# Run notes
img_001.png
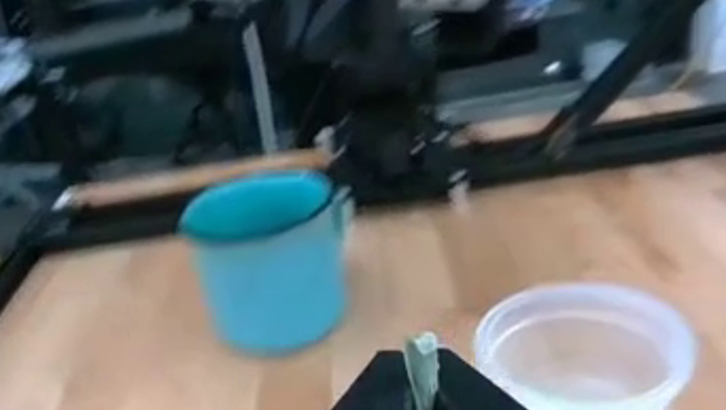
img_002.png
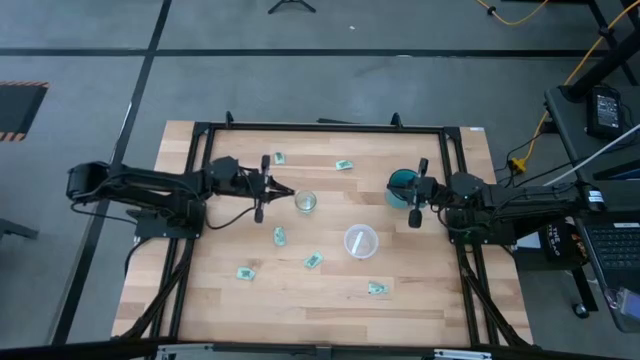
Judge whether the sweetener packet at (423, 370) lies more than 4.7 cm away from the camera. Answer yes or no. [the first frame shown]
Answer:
Yes.
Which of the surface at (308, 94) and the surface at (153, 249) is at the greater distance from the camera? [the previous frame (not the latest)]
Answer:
The surface at (308, 94).
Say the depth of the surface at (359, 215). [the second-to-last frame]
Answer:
65 cm.
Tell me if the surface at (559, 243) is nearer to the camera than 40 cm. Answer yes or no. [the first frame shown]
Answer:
No.
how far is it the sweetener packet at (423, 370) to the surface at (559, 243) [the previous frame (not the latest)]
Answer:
48 cm.
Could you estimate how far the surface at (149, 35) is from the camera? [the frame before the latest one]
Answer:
94 cm.
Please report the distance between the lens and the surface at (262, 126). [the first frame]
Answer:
97 cm.
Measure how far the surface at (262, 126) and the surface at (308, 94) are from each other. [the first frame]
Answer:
8 cm.
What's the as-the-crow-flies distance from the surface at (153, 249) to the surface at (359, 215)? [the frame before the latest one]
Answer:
20 cm.
